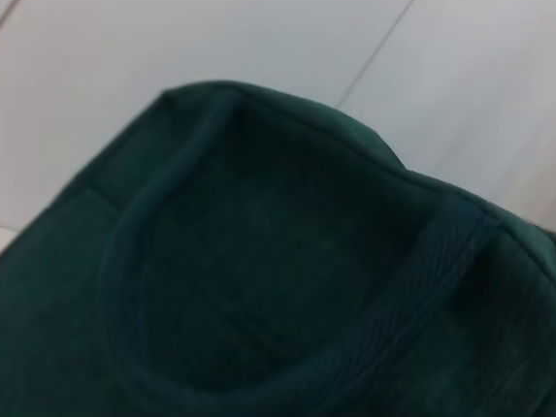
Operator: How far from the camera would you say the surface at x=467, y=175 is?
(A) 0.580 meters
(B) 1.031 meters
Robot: B
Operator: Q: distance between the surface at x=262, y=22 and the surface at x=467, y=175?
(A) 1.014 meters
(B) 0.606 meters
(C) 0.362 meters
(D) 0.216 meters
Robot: B
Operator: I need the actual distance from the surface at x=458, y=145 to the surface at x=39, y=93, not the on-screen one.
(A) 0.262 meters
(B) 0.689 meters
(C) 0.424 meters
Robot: B
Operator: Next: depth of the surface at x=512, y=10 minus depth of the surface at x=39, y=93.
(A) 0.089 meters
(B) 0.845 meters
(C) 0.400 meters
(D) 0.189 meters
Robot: C
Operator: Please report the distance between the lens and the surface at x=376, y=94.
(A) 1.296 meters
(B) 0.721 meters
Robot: B
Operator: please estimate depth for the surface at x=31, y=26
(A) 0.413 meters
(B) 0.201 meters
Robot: A
